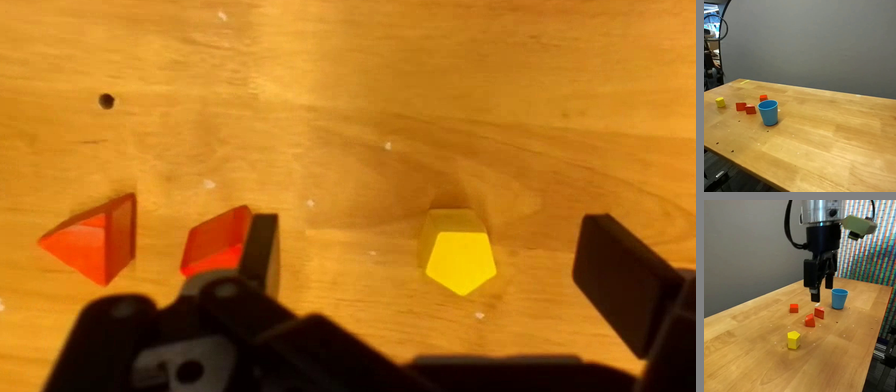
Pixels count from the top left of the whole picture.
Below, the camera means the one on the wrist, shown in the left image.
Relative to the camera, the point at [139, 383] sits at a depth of 95 mm.
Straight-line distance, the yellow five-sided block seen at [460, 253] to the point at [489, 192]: 54 mm.
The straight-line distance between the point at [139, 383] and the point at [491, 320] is 304 mm.
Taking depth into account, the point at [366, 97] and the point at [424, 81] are 35 mm apart.
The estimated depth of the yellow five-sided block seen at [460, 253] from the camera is 309 mm.
